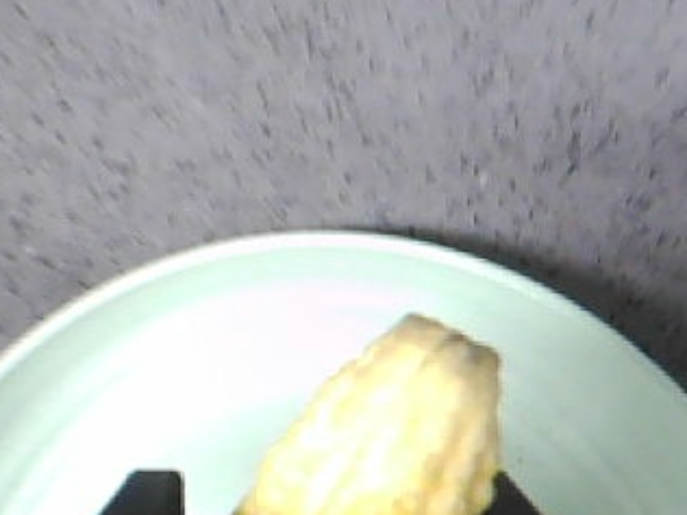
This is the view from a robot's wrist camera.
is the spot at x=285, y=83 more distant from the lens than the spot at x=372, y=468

yes

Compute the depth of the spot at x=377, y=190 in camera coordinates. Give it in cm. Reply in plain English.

Close to 24.1 centimeters.

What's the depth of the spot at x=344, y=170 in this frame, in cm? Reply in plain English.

Its depth is about 24.3 centimeters.

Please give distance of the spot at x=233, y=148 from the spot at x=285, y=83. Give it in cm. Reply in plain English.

I get 2.0 centimeters.

